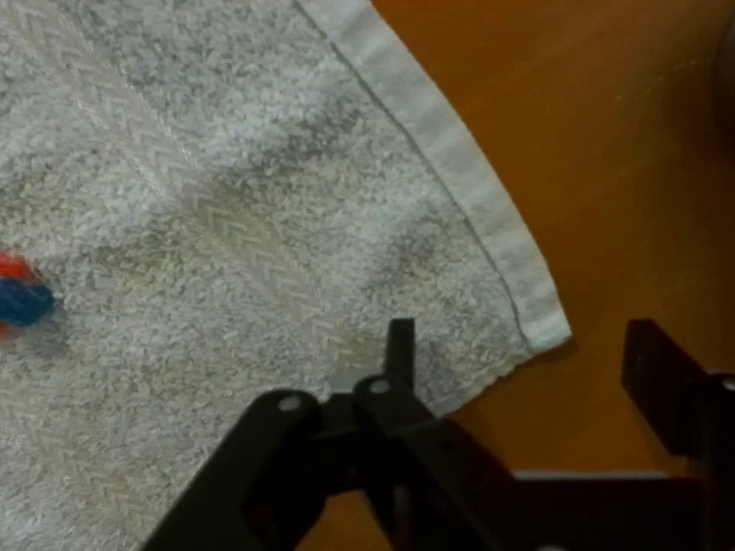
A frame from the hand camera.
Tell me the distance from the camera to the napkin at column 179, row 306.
7.0 inches or so.
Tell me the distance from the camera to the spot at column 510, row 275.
It's about 6.7 inches away.
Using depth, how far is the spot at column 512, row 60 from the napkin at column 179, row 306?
About 4.9 inches.
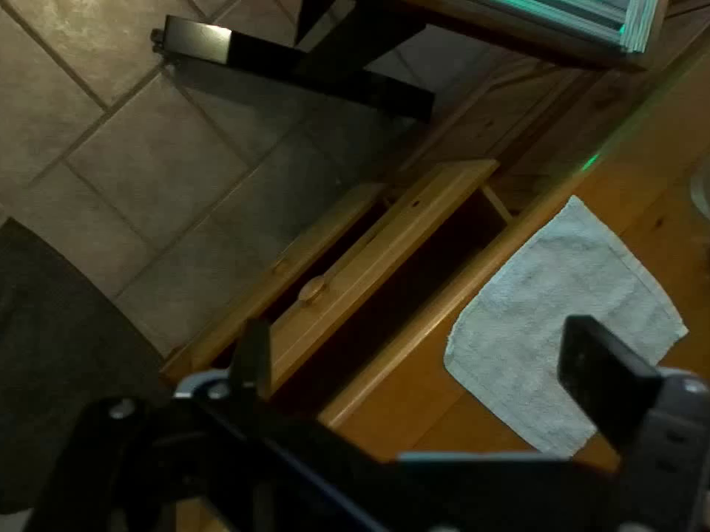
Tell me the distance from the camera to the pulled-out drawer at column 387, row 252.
26.7 inches or so.
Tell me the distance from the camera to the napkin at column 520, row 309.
It's about 22.7 inches away.
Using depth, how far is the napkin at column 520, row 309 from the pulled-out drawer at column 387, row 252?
About 7.0 inches.
